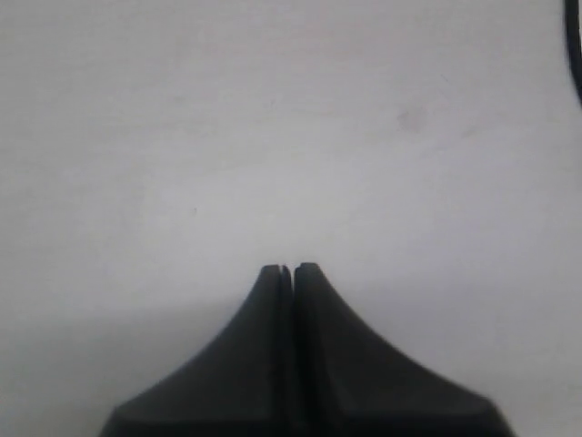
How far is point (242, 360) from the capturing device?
0.234ft

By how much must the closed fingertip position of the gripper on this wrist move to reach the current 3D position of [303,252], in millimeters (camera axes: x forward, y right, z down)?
(136, 6, -1)

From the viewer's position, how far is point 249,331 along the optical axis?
8.1cm

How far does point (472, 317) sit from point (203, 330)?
0.492 feet

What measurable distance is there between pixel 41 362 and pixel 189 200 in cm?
11.5

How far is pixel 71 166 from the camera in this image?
0.854 feet

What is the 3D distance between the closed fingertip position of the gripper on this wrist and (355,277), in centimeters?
14.0

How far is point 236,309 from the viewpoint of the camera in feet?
0.818

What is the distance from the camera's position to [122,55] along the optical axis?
0.272 metres

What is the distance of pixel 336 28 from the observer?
0.914 feet

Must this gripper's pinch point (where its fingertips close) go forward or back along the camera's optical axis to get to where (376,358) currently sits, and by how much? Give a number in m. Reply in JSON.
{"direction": "back", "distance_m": 0.049}

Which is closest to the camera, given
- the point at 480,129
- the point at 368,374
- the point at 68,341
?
the point at 368,374

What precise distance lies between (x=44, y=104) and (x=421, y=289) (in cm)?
24.4

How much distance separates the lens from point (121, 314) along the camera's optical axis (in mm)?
247

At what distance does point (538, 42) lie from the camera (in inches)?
11.06

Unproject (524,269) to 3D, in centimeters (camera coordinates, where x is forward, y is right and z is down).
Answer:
(25.8, 13.4, 4.0)

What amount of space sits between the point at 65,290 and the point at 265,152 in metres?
0.135

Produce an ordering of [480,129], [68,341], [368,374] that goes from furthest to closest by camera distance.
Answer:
[480,129] → [68,341] → [368,374]

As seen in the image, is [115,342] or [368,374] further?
[115,342]

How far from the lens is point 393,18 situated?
0.921ft

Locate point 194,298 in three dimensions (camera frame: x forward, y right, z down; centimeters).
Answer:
(25.0, -5.3, 5.6)

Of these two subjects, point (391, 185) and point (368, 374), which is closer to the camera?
point (368, 374)

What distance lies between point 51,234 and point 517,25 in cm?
30.6

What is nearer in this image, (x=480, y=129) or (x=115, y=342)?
(x=115, y=342)

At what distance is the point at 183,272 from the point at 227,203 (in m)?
0.046

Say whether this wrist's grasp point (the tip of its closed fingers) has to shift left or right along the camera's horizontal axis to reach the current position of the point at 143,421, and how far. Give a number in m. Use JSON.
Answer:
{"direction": "left", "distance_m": 0.018}

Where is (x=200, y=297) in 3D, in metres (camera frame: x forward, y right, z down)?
(0.250, -0.050, 0.055)
